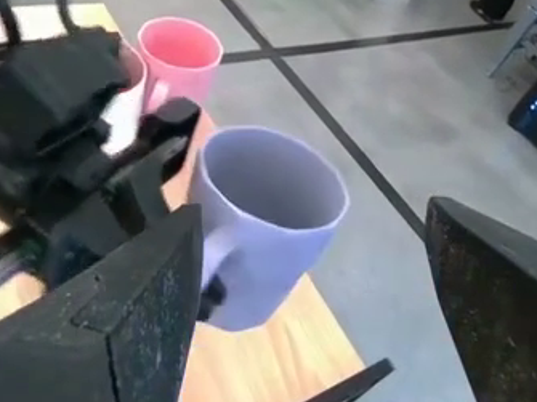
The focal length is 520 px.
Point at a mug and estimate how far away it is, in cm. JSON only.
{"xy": [268, 192], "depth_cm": 33.9}
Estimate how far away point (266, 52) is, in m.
2.802
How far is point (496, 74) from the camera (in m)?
3.376
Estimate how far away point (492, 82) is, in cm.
328.3
